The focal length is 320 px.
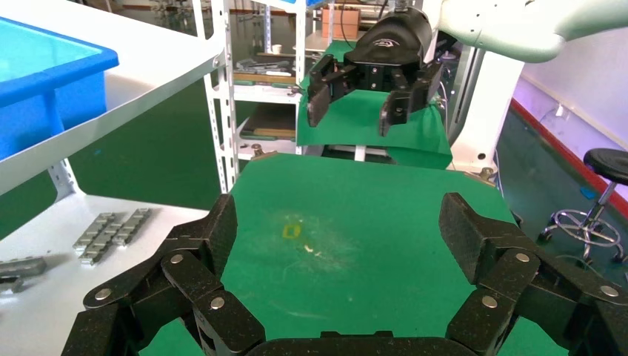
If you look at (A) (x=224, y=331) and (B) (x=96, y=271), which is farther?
(B) (x=96, y=271)

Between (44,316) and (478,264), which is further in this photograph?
(44,316)

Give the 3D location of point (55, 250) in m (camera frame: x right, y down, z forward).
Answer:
(-0.522, 0.138, 0.643)

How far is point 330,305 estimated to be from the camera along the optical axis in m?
0.472

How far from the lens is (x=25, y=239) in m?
0.660

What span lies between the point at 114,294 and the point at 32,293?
662 millimetres

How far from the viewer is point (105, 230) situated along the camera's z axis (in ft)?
2.245

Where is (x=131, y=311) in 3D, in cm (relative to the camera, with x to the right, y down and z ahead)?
(-5.3, 3.8, 9.2)

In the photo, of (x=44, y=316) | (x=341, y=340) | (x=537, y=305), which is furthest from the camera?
(x=44, y=316)

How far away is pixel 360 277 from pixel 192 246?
445mm

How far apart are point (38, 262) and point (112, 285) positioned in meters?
0.698

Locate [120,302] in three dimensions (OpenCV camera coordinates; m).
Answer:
(-0.055, 0.034, 0.090)

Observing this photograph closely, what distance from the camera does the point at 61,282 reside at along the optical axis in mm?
584

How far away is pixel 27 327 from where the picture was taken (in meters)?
0.512

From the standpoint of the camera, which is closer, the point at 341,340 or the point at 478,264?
the point at 341,340

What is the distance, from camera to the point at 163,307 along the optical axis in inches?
3.96

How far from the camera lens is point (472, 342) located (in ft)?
0.239

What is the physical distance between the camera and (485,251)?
0.395 ft

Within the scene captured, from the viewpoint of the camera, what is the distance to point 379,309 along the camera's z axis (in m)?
0.473

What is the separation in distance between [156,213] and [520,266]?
0.798m

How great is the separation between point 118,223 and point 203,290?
2.421 ft

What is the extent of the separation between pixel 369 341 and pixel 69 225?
2.771ft

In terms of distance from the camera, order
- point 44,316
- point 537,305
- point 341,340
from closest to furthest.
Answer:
1. point 341,340
2. point 537,305
3. point 44,316
